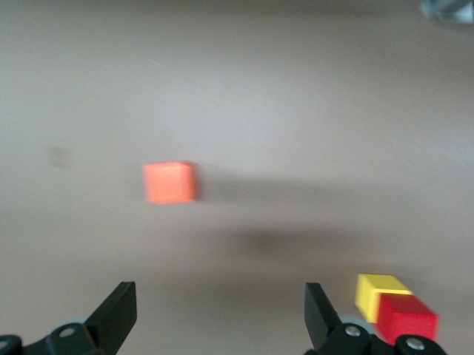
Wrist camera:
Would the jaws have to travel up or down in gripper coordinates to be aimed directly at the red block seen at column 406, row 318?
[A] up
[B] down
[B] down

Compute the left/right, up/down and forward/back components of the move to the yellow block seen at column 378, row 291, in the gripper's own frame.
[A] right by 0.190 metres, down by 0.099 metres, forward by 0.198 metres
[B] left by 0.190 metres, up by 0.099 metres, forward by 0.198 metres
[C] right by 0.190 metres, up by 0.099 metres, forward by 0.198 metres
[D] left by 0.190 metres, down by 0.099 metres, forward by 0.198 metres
[A] right by 0.190 metres, down by 0.099 metres, forward by 0.198 metres

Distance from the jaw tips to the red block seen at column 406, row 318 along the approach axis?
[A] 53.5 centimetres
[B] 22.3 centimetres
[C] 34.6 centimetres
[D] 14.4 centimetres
[D] 14.4 centimetres

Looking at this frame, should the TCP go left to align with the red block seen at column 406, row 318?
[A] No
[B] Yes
[A] No

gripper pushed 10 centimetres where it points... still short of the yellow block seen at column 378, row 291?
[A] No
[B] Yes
[B] Yes

